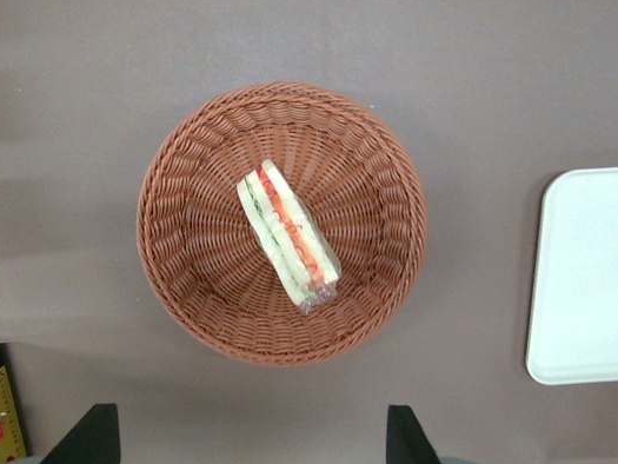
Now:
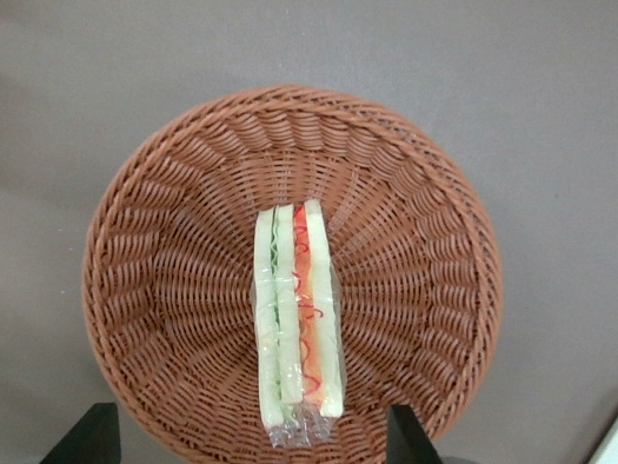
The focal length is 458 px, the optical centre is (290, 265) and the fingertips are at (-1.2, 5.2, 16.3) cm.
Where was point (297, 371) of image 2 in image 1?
[300, 265]
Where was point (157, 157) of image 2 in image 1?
[157, 181]
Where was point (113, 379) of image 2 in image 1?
[198, 334]
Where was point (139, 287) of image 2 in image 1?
[185, 270]
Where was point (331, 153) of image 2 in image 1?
[263, 124]
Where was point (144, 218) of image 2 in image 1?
[167, 224]
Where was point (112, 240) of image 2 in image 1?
[155, 247]
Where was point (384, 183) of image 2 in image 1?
[306, 126]
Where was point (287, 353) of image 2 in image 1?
[290, 258]
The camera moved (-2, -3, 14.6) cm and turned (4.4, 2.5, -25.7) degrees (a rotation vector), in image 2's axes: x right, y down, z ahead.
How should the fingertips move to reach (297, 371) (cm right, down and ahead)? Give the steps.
Same point in image 1: (300, 265)
Lens distortion: small
Without the rotation = (300, 265) rotated by (-4.4, -2.5, 25.7) degrees = (272, 299)
Disparity in y = 299 - 371 = -72 px
Pixels from centre = 299 - 265 = 34 px
Depth = (focal length * move down - pixels from centre * move ahead) / disparity = (458 * (-3) - 34 * 14.6) / (-72) = (-1374 - 496.4) / (-72) = -1870.4 / (-72) = 26.0 cm
Right of the camera = (x - centre x) * depth / focal length = (297 - 290) * 26.0 / 458 = 0.4 cm
Down from the camera = (y - centre y) * depth / focal length = (371 - 265) * 26.0 / 458 = 6.0 cm
From the fingertips = (right, down, depth) - fingertips = (0.4, 6.0, 26.0) - (-1.2, 5.2, 16.3) = (1.6, 0.8, 9.7) cm
Would closing now pinch that exact spot? no
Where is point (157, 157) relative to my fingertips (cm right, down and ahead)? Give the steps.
Same point in image 1: (157, 181)
Lens distortion: small
Without the rotation = (157, 181) rotated by (-4.4, -2.5, 25.7) degrees = (180, 162)
Disparity in x = 180 - 157 = 23 px
Pixels from centre = 180 - 290 = -110 px
Depth = (focal length * move right - pixels from centre * move ahead) / disparity = (458 * (-2) - (-110) * 14.6) / 23 = (-916 - (-1606)) / 23 = 690 / 23 = 30.0 cm
Right of the camera = (x - centre x) * depth / focal length = (157 - 290) * 30.0 / 458 = -8.7 cm
Down from the camera = (y - centre y) * depth / focal length = (157 - 265) * 30.0 / 458 = -7.1 cm
From the fingertips = (right, down, depth) - fingertips = (-8.7, -7.1, 30.0) - (-1.2, 5.2, 16.3) = (-7.5, -12.3, 13.7) cm
Would closing now pinch that exact spot? no
